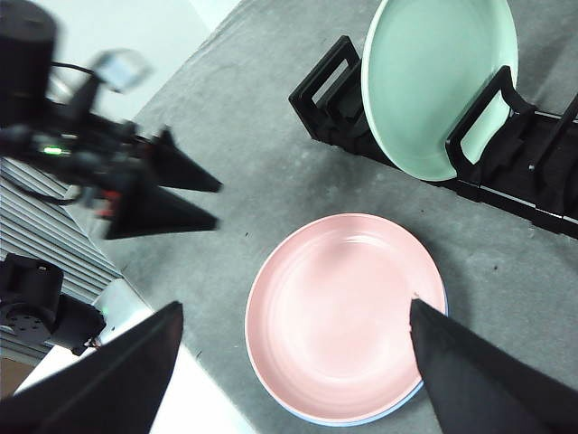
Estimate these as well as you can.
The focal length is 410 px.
**Question:** How far is it from the fingertips to the green plate?
**Answer:** The Euclidean distance from the gripper fingertips to the green plate is 13.8 inches.

**Question:** Should the TCP slide left or right to align with the pink plate near 343,312?
**Answer:** The pink plate near 343,312 is positioned to the gripper's right.

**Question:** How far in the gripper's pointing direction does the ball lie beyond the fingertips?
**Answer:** This image doesn't seem to have a ball in it.

